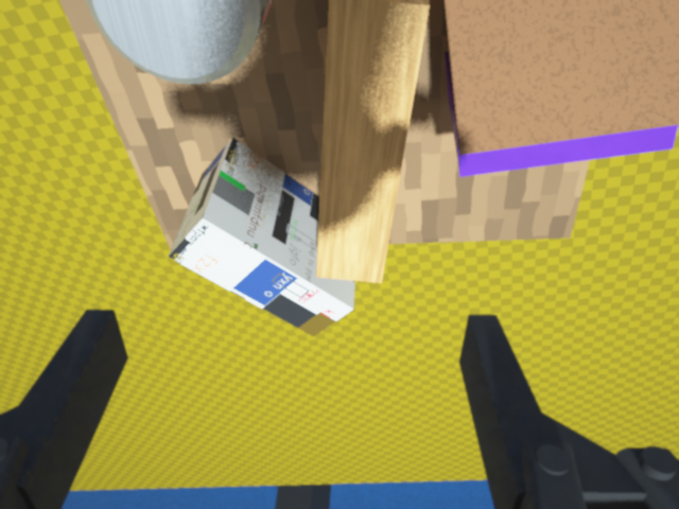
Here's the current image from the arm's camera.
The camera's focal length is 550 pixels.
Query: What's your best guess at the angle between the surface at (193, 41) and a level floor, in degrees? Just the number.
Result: 0
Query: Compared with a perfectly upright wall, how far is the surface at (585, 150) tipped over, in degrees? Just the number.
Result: 90
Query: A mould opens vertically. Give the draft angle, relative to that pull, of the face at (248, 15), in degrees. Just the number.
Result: 47
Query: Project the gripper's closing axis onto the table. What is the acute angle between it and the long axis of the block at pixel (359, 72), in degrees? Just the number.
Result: 87
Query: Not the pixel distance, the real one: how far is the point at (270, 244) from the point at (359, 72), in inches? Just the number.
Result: 5
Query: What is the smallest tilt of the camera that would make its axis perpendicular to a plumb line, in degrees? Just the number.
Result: 45
